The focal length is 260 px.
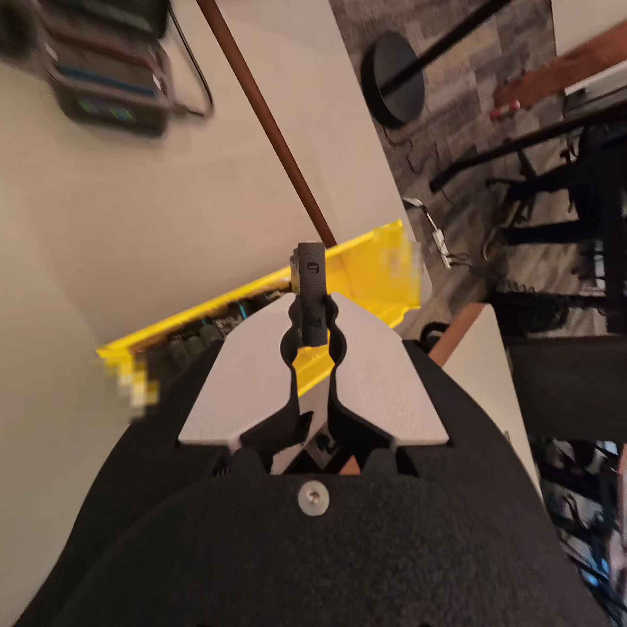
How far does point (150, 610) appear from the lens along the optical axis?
0.038 m

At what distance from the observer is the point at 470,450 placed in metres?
0.061

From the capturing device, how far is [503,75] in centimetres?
189.8

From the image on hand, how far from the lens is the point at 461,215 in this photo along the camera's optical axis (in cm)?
175.1

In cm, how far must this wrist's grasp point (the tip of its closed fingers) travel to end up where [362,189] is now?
30.5

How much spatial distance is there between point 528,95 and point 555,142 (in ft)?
4.280

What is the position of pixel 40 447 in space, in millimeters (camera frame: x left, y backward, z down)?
(222, -215, 109)

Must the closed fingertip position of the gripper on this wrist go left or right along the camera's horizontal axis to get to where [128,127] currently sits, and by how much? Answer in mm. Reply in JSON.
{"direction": "left", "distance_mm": 160}

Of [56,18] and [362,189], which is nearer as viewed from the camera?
[56,18]

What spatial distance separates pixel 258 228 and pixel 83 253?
162 mm

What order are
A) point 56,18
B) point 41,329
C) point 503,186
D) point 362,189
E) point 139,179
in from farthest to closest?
1. point 503,186
2. point 362,189
3. point 139,179
4. point 41,329
5. point 56,18

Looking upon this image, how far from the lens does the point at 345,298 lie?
11.9 centimetres

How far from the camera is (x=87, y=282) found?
0.223 metres

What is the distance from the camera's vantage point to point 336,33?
0.341 meters

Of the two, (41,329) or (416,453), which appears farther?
(41,329)

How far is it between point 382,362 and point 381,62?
1592 millimetres

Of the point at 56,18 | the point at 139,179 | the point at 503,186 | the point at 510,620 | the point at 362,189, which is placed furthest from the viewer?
the point at 503,186

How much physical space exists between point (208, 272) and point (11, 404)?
18.3 cm

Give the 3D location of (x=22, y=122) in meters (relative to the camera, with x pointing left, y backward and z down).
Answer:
(0.217, -0.197, -0.142)

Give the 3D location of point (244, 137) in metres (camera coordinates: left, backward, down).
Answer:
(0.075, -0.287, -0.192)

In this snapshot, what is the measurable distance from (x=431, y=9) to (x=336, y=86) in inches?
72.33

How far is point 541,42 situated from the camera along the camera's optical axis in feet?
7.285

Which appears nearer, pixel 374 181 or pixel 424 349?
pixel 374 181

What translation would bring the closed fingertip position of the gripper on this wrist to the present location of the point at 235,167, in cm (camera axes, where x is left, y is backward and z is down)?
(8.4, -14.0, -15.0)

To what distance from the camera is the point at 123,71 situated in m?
0.187

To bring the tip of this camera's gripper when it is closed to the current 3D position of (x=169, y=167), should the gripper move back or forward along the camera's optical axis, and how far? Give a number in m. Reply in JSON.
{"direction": "forward", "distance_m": 0.107}

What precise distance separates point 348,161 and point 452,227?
5.324 feet
